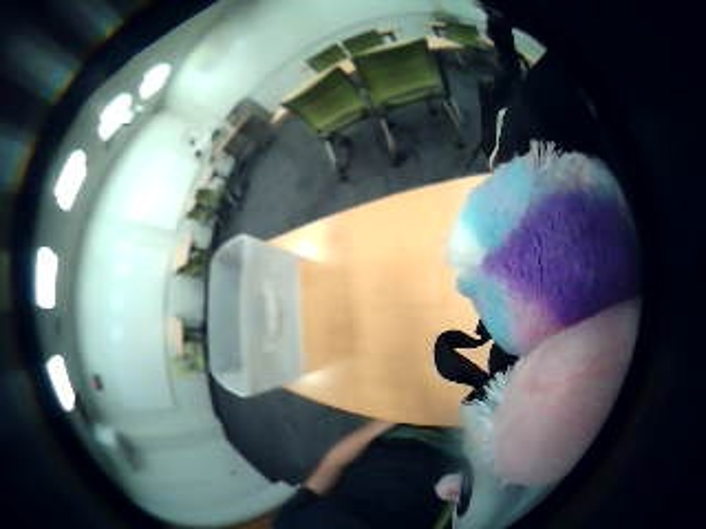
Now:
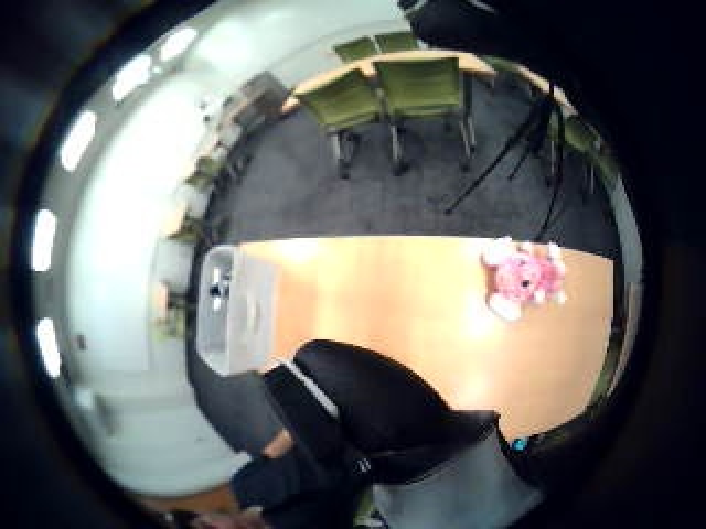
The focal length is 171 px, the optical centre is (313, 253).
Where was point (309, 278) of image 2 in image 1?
[336, 260]
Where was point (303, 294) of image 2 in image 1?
[332, 280]
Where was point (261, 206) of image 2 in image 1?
[266, 225]
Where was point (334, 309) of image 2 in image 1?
[374, 286]
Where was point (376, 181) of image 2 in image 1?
[377, 177]
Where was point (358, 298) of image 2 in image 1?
[400, 264]
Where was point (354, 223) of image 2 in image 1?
hidden
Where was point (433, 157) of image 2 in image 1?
[425, 140]
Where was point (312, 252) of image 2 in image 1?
[333, 231]
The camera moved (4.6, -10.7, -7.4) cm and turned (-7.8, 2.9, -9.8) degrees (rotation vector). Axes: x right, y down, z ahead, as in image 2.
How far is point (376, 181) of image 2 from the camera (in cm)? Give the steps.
In image 1: (377, 177)
Lens distortion: too large to triangulate
Depth by eye ≈ 113.2 cm
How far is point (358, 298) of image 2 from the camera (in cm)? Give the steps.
In image 1: (400, 264)
Lens distortion: small
Corrected for the turn = (400, 264) rotated by (7.8, -2.9, 9.8) degrees = (388, 254)
Disparity in y = 254 - 298 = -44 px
Pixels from centre = 254 - 253 = 1 px
Depth = (focal length * move down - pixels from centre * move ahead) / disparity = (171 * (-10.7) - 1 * (-7.4)) / (-44) = (-1829.7 - (-7.4)) / (-44) = -1822.3 / (-44) = 41.4 cm
